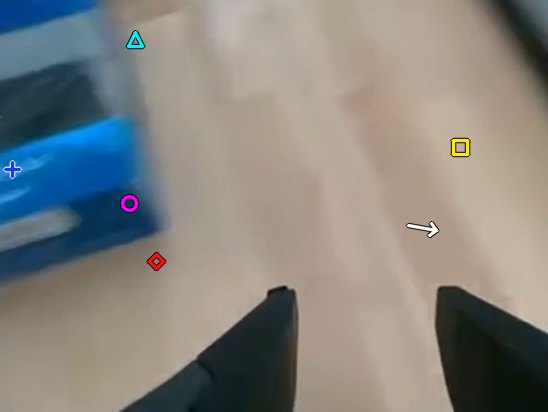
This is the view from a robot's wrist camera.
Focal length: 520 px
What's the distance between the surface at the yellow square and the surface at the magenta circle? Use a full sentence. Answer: Taking depth into account, the surface at the yellow square and the surface at the magenta circle are 23 cm apart.
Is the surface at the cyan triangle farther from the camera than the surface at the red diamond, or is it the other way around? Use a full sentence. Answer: Ranking the surface at the cyan triangle and the surface at the red diamond by depth, the farther comes out as the surface at the cyan triangle.
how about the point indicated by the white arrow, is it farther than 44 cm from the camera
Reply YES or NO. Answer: NO
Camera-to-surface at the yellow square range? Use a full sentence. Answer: The distance from the camera to the surface at the yellow square is 36 cm.
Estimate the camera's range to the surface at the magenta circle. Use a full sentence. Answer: Along the camera's viewing axis, the surface at the magenta circle is 32 cm out.
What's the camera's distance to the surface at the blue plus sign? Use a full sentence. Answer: Measured from the camera, the surface at the blue plus sign is 32 cm away.
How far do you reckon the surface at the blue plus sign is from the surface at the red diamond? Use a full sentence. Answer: The direct distance between the surface at the blue plus sign and the surface at the red diamond works out to 10 cm.
